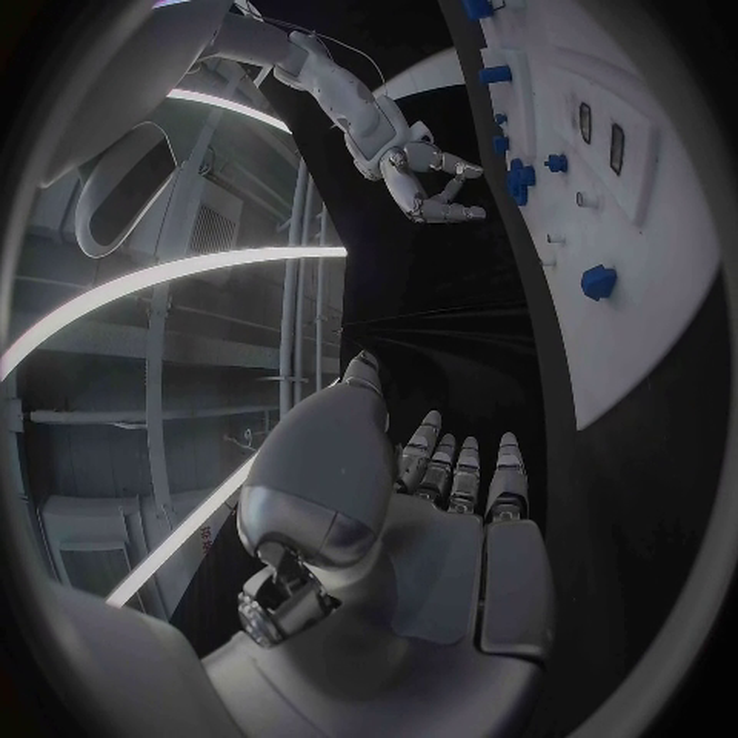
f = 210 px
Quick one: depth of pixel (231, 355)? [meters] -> approx. 1.753 meters
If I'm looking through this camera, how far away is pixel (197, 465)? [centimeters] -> approx. 165.8 centimeters
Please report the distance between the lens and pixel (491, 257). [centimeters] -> approx. 95.1 centimeters
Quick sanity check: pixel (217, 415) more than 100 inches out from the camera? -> no
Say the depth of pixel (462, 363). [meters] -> approx. 0.866 meters
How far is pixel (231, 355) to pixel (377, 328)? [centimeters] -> approx. 149.5 centimeters
